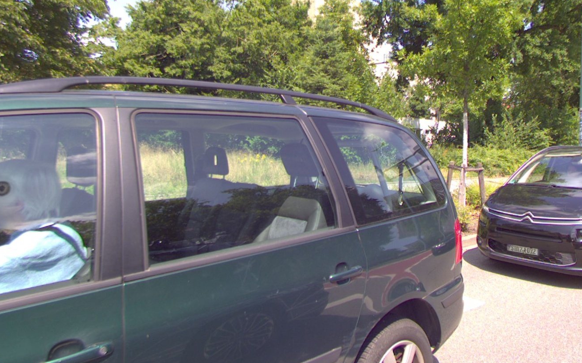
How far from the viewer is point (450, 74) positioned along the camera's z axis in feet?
27.7

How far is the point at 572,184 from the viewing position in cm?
535

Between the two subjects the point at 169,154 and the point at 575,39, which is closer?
the point at 169,154

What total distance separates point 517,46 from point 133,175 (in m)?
25.2

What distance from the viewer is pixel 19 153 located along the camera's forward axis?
1.35 m

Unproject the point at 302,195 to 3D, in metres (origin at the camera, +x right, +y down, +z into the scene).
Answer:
(0.10, 0.11, 3.73)

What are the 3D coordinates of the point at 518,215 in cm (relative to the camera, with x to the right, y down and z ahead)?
(277, 40, 523)

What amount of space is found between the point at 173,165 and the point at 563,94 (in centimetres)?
4123

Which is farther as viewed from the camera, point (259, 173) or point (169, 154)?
point (259, 173)

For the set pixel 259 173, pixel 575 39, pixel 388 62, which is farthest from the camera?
pixel 575 39

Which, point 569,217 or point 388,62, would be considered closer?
point 569,217

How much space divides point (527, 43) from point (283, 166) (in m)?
24.6

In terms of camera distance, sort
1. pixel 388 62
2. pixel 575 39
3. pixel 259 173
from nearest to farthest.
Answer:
pixel 259 173, pixel 388 62, pixel 575 39

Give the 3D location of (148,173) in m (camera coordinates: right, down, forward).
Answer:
(-0.54, -0.03, 1.71)

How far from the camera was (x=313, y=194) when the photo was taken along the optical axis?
12.5 ft

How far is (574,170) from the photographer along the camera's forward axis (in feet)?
21.7

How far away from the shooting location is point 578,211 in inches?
189

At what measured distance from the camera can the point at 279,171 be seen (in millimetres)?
2092

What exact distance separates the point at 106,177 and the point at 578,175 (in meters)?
6.85

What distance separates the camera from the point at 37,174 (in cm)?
159

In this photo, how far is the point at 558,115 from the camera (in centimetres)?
2468

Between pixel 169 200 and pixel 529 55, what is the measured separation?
2547 cm

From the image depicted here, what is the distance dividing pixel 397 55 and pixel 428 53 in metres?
0.67
